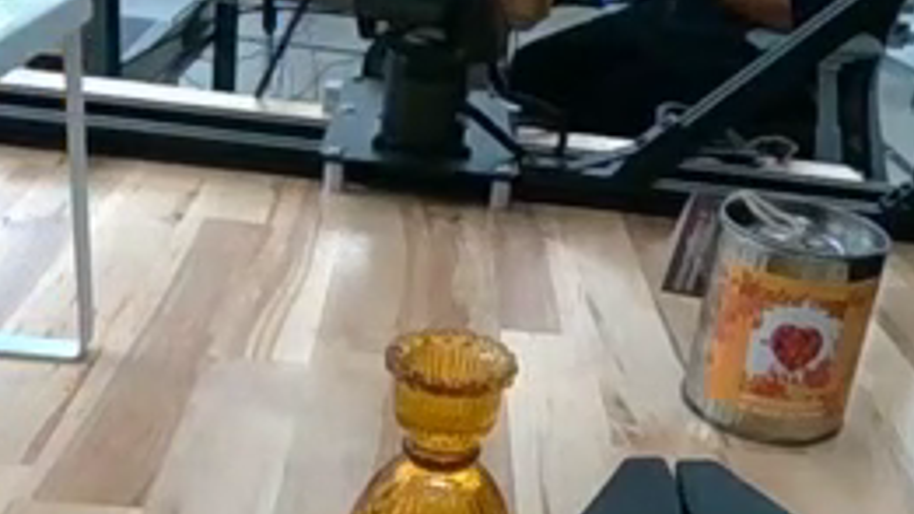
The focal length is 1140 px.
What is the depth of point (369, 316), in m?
0.572
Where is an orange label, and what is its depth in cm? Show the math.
Position in the image: (793, 323)
Opposite edges: (715, 333), (857, 353)
Apparent size = √((857 − 715)² + (353 − 333)²) = 143 px
Actual size ≈ 6.3 cm
Distance from the camera = focal length × actual size / apparent size = 1140 × 6.3 / 143 = 50.2 cm
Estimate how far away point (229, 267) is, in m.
0.600
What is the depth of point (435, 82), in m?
0.738
